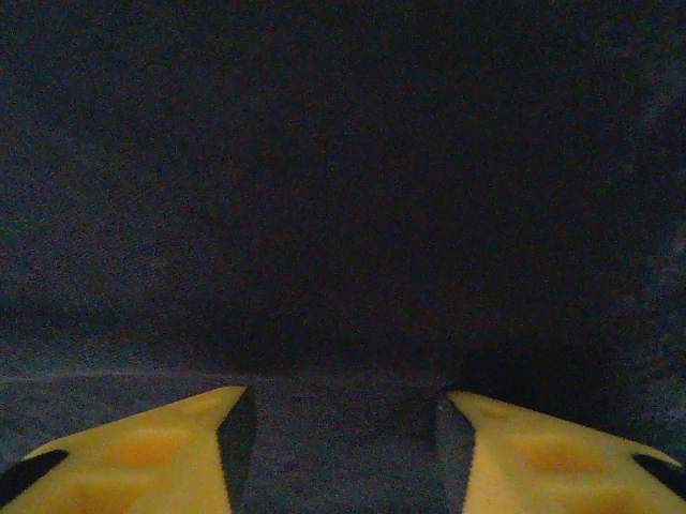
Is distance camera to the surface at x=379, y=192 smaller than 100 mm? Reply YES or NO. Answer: YES
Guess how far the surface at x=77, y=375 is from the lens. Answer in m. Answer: 0.126 m
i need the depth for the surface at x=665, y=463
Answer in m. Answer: 0.061 m
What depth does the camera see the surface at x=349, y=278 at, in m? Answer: 0.080 m
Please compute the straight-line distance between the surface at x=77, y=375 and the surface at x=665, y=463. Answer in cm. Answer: 14.3 cm
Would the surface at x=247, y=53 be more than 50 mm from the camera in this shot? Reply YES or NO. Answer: YES
